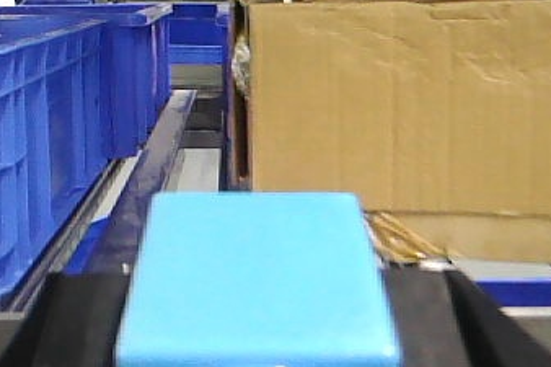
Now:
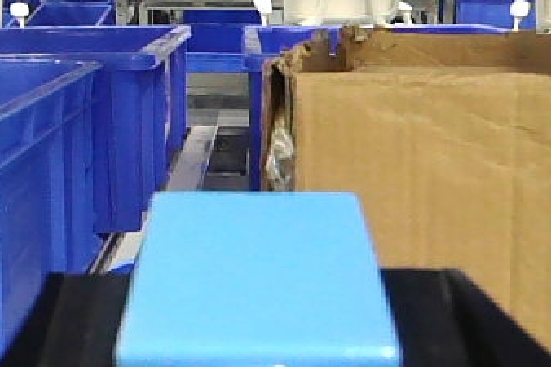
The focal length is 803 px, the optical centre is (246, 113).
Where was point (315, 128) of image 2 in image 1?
[263, 39]
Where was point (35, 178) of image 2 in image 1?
[63, 92]
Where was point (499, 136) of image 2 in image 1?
[383, 42]
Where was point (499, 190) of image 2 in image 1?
[384, 78]
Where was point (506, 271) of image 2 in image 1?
[389, 133]
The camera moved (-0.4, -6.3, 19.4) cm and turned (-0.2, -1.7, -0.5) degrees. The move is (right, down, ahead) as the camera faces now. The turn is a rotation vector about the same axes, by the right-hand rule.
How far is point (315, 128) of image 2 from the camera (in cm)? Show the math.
Same point in image 1: (263, 39)
Lens distortion: small
Without the rotation = (263, 39) rotated by (0.2, 1.7, 0.5) degrees = (288, 36)
Shift in y = 36 - 128 = -92 px
Pixels from centre = 36 - 113 = -77 px
Depth = (focal length · move down - pixels from centre · move ahead) / shift = (803 · (-6.3) - (-77) · 19.4) / (-92) = (-5058.9 - (-1493.8)) / (-92) = -3565.1 / (-92) = 38.8 cm
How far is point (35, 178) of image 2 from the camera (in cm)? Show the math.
Same point in image 1: (63, 92)
Lens distortion: small
Without the rotation = (63, 92) rotated by (0.2, 1.7, 0.5) degrees = (88, 88)
Shift in y = 88 - 178 = -90 px
Pixels from centre = 88 - 113 = -25 px
Depth = (focal length · move down - pixels from centre · move ahead) / shift = (803 · (-6.3) - (-25) · 19.4) / (-90) = (-5058.9 - (-485)) / (-90) = -4573.9 / (-90) = 50.8 cm
